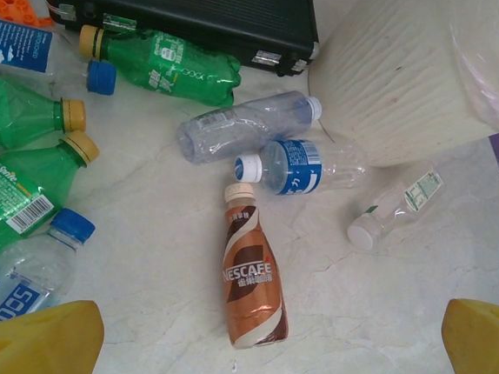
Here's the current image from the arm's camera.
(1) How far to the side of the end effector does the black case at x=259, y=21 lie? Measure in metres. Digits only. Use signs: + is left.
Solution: 0.011
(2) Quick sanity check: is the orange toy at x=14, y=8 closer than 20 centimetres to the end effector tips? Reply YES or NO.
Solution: NO.
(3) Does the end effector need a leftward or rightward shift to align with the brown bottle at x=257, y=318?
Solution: left
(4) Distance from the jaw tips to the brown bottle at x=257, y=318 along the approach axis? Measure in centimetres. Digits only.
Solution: 15.9
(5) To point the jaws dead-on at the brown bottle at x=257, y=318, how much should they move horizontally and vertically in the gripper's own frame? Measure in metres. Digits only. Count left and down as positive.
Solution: (0.010, 0.169)
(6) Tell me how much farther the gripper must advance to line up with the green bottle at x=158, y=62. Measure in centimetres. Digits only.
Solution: 29.0
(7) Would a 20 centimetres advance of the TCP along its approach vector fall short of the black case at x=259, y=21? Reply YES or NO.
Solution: YES.
